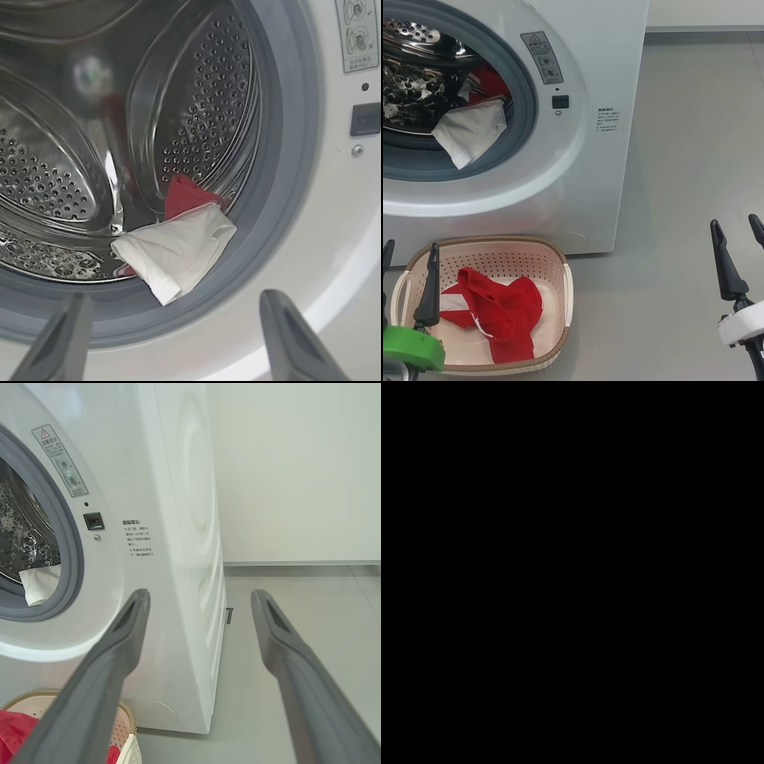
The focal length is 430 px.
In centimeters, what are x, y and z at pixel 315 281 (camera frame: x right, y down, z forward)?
(10.3, 7.5, 35.2)

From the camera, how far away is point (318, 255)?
34.6cm

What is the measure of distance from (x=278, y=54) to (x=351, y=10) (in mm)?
51

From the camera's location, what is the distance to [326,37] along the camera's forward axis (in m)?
0.29

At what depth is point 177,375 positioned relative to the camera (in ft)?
1.23

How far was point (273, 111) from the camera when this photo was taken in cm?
30.0

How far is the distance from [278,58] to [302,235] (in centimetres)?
13.6

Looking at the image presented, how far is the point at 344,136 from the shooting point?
1.046 ft

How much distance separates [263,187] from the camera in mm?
326

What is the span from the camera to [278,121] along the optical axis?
0.998ft

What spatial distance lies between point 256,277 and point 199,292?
0.05 meters

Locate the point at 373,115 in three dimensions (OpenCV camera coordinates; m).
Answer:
(0.126, -0.050, 0.312)

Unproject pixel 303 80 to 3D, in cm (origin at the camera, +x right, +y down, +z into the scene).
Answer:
(7.3, -7.1, 29.8)

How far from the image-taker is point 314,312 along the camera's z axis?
360 mm

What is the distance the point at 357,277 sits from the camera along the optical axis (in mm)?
354
